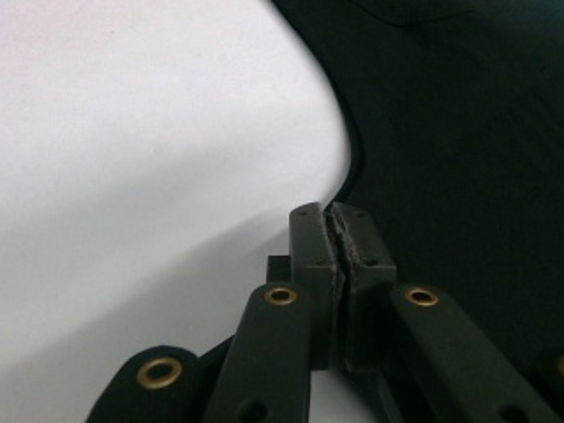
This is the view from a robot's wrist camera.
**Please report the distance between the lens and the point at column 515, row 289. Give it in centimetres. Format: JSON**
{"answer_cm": 14}

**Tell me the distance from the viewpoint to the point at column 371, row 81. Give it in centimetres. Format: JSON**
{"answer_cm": 18}

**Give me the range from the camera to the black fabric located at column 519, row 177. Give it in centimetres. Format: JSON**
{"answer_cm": 17}

